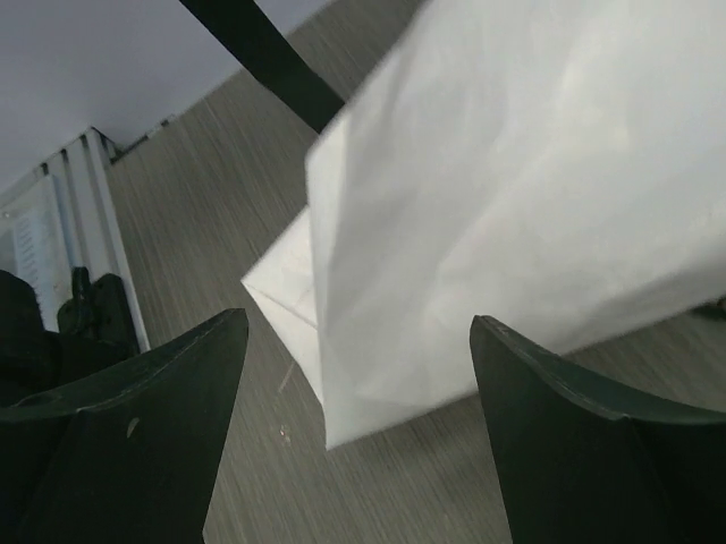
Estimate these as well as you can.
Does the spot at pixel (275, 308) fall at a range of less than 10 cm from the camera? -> No
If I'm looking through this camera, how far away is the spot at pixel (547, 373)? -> Roughly 9.3 cm
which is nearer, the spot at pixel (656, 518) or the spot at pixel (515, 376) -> The spot at pixel (656, 518)
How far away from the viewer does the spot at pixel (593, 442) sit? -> Roughly 7.1 cm
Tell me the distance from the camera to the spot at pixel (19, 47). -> Roughly 42.1 cm
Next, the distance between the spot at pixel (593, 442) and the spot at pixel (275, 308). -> Roughly 24.3 cm
